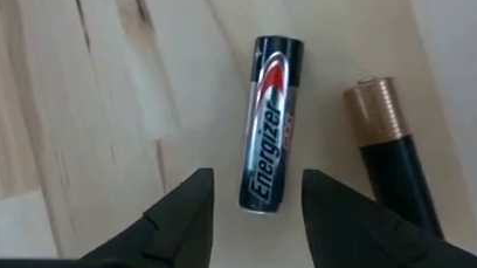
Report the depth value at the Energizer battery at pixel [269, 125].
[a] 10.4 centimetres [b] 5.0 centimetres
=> a
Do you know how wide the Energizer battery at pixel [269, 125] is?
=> 1.3 centimetres
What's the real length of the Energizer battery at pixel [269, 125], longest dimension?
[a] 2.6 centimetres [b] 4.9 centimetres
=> b
